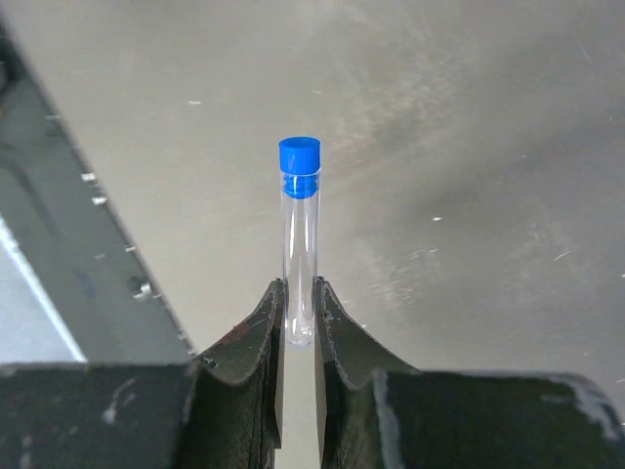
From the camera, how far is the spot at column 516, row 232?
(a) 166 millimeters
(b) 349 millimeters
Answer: (a)
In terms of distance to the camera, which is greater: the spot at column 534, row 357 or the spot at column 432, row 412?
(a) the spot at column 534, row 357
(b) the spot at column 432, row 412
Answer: (a)
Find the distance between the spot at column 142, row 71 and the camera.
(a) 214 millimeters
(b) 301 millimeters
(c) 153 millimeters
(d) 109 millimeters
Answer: (a)
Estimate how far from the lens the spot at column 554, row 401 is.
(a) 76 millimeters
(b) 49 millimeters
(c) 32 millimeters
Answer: (c)
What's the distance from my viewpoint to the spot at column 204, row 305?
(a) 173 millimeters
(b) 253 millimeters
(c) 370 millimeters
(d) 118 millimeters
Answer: (b)
